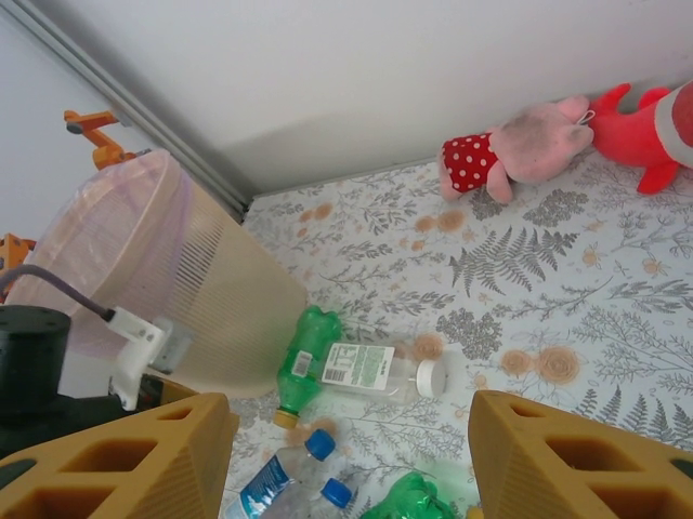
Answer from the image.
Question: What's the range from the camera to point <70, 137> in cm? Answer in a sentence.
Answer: The z-distance from the camera to point <70, 137> is 72.9 centimetres.

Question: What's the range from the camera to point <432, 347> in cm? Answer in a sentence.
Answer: The z-distance from the camera to point <432, 347> is 52.0 centimetres.

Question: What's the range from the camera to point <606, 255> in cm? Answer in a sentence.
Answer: The z-distance from the camera to point <606, 255> is 46.5 centimetres.

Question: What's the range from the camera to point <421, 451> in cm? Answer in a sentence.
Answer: The z-distance from the camera to point <421, 451> is 45.8 centimetres.

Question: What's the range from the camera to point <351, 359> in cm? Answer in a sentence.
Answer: The z-distance from the camera to point <351, 359> is 52.3 centimetres.

